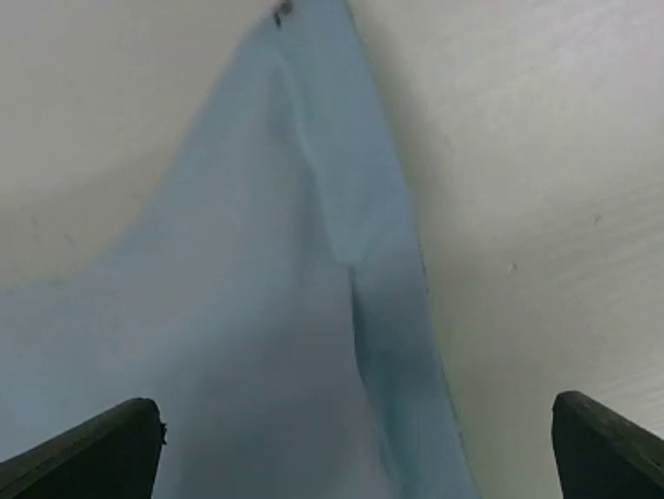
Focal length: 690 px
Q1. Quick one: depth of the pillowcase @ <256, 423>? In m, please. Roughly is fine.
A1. 0.30 meters from the camera.

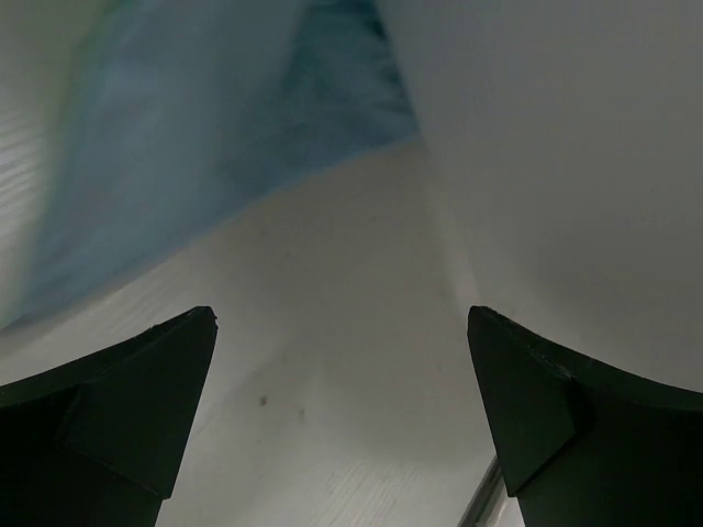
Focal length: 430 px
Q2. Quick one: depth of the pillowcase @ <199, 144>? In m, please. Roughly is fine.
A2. 0.20 meters from the camera.

